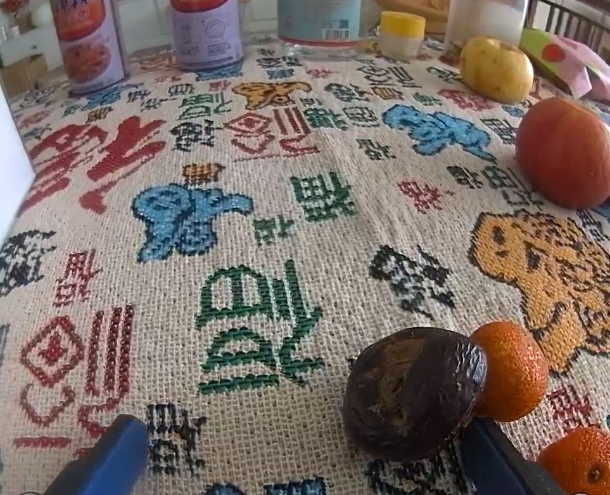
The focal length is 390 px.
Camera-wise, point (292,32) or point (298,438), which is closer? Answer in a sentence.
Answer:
The nearer one is point (298,438).
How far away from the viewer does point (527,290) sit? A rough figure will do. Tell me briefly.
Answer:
Approximately 15 centimetres.
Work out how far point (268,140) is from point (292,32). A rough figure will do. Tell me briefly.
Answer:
Just about 18 centimetres.
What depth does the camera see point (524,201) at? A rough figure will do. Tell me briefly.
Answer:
19 centimetres from the camera.
